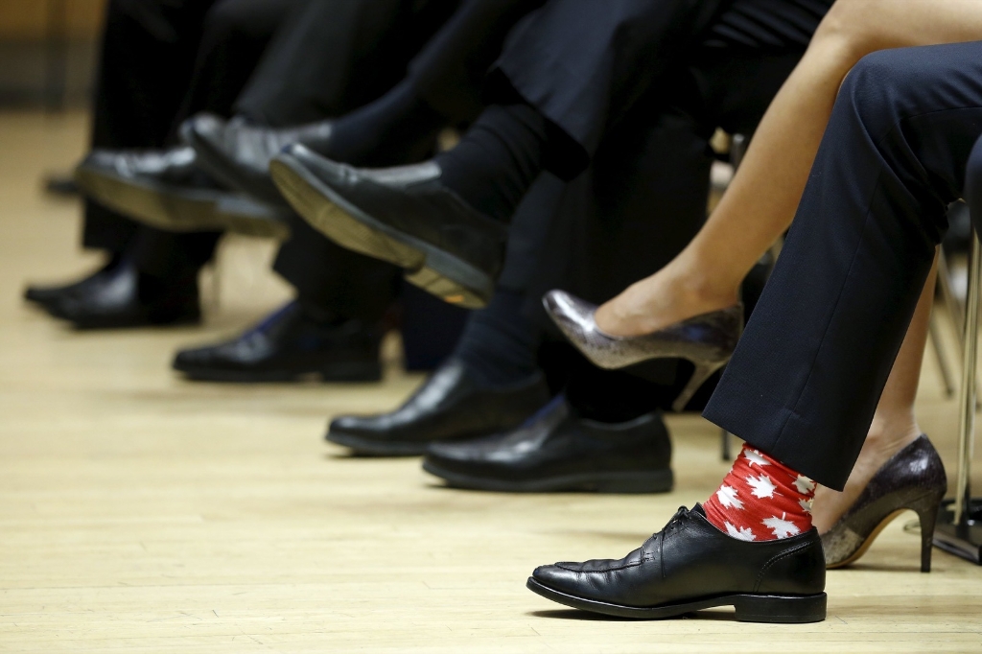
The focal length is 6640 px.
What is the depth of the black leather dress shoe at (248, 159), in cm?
755.8
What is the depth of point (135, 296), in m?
8.438
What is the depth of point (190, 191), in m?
7.828
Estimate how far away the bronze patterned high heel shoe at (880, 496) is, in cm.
692.7
